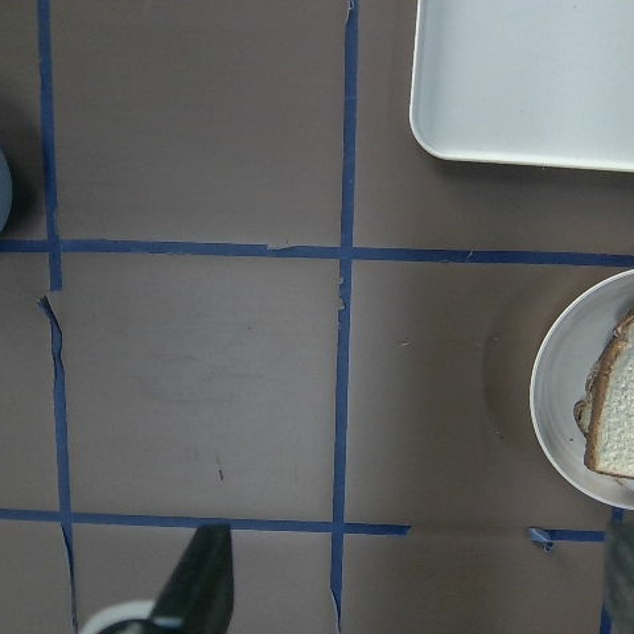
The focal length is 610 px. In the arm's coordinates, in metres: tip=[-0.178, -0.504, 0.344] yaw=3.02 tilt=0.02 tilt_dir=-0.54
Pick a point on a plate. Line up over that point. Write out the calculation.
Plate: pixel (577, 337)
Where the gripper would land: (390, 343)
Error right in the picture ≈ 0.153 m
Error up in the picture ≈ 0.003 m
Picture right, in the arm's axes = (cos(yaw), sin(yaw)) = (cos(3.02), sin(3.02)) = (-0.993, 0.121)
Picture up, in the arm's axes = (-sin(yaw), cos(yaw)) = (-0.121, -0.993)
Move = error right × picture right + error up × picture up = 0.153 × (-0.993, 0.121) + 0.003 × (-0.121, -0.993) = (-0.152, 0.016) m
Goal = tip + move = (-0.178, -0.504) + (-0.152, 0.016) = (-0.330, -0.488) m
Distance to move = √((-0.152)² + 0.016²) = 0.153 m
Lined up to begin with (within 0.02 m)? 0.153 ≥ 0.02, so no
